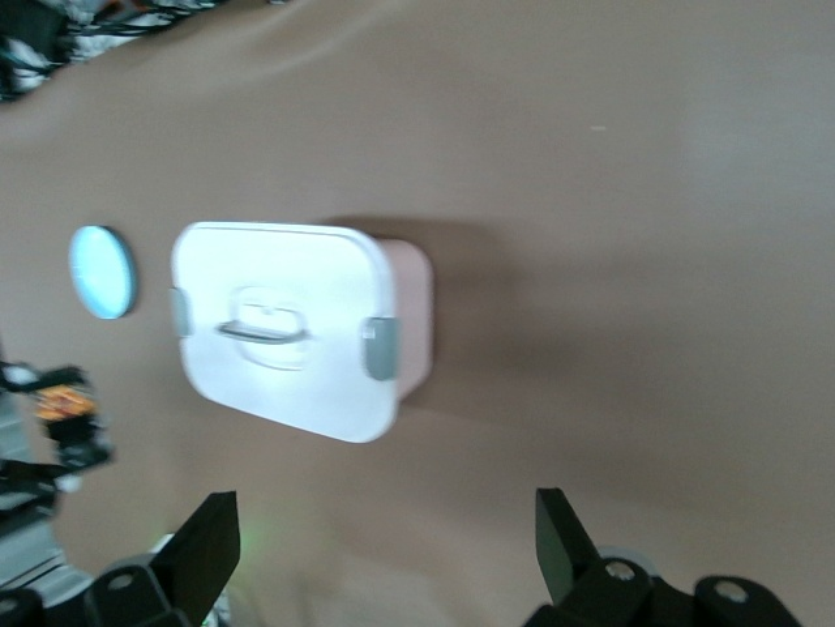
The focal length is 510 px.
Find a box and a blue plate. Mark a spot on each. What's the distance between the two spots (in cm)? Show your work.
Box: at (288, 327), depth ~ 57.4 cm
Blue plate: at (103, 273), depth ~ 101.2 cm
Difference in the image plane ~ 50.1 cm
Depth difference = 101.2 - 57.4 = 43.8 cm
Straight-line distance = sqrt(difference in the image plane**2 + depth difference**2) = sqrt(50.1**2 + 43.8**2) = 66.5 cm
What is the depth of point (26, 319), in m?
1.248
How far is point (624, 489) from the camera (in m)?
0.576
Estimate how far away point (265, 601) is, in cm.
98.3
